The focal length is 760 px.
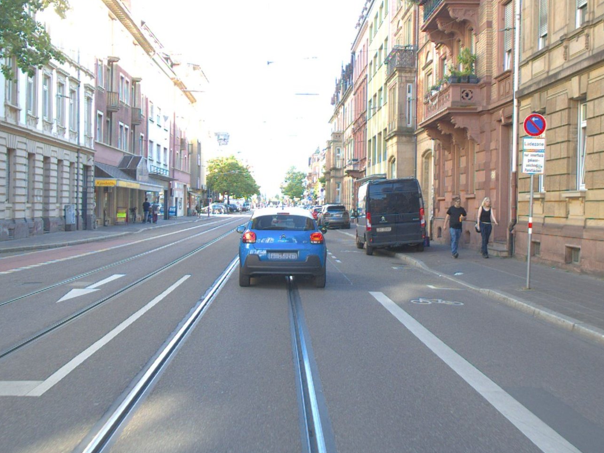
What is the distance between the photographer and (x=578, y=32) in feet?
58.4

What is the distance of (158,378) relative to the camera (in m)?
7.04

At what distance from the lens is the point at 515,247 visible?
72.9 ft

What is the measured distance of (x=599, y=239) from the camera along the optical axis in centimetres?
1663

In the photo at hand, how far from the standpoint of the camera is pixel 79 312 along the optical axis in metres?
11.0

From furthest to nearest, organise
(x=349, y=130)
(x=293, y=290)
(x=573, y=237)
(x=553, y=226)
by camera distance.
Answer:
(x=349, y=130), (x=553, y=226), (x=573, y=237), (x=293, y=290)

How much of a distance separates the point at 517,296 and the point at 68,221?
99.6 feet

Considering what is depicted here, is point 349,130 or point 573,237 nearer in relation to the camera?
point 573,237

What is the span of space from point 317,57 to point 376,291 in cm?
1052

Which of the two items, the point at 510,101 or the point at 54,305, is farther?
the point at 510,101

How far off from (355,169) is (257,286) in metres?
50.6

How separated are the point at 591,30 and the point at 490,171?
8.60 m

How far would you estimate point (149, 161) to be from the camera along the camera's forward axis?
210 ft

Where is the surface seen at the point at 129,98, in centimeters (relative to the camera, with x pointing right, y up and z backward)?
(-1256, 882, -5503)

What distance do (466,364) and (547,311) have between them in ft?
15.0

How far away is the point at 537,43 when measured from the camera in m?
21.1

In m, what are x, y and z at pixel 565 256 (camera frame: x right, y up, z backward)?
(6.39, -0.69, -18.57)

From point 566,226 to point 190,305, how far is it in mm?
10547

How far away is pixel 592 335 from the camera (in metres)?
10.0

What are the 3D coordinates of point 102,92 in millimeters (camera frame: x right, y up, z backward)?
(-12348, 7929, -46888)

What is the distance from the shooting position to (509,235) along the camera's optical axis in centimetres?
2307

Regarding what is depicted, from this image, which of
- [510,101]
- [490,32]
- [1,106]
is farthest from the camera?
[1,106]

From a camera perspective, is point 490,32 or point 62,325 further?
point 490,32
